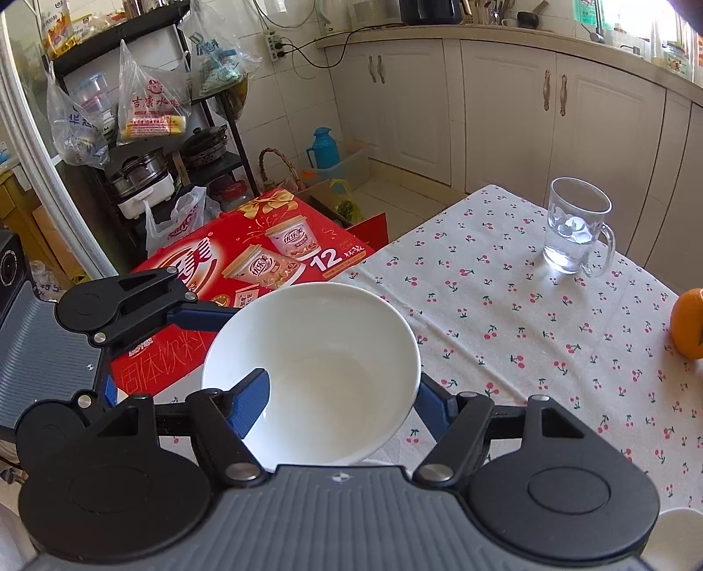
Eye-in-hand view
further back: pixel (305, 178) or pixel (458, 435)	Pixel (305, 178)
pixel (473, 73) depth	35.3 inches
depth at pixel (286, 116)	59.1 inches
farther one between pixel (322, 159) and pixel (536, 422)	Pixel (322, 159)
distance camera to pixel (309, 236)	20.1 inches
